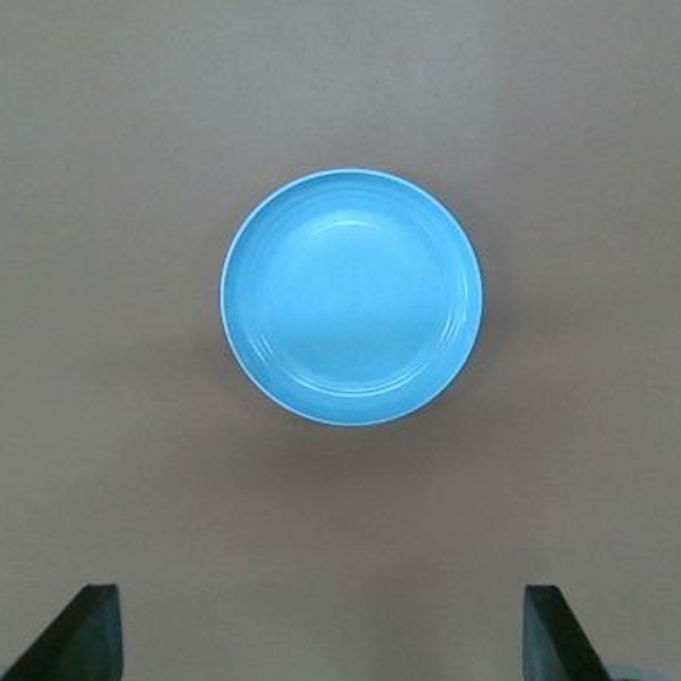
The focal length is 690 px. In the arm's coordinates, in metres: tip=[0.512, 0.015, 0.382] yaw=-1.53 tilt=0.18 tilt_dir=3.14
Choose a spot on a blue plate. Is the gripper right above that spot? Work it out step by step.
Blue plate: pixel (351, 290)
Where the gripper would land: (356, 291)
Error right in the picture ≈ -0.003 m
Error up in the picture ≈ 0.001 m
Picture right, in the arm's axes = (cos(yaw), sin(yaw)) = (cos(-1.53), sin(-1.53)) = (0.041, -0.999)
Picture up, in the arm's axes = (-sin(yaw), cos(yaw)) = (0.999, 0.041)
Move = error right × picture right + error up × picture up = -0.003 × (0.041, -0.999) + 0.001 × (0.999, 0.041) = (0.001, 0.003) m
Goal = tip + move = (0.512, 0.015) + (0.001, 0.003) = (0.513, 0.018) m
Length of the move = √(0.001² + 0.003²) = 0.003 m
Lined up (within 0.02 m)? 0.003 < 0.02, so yes
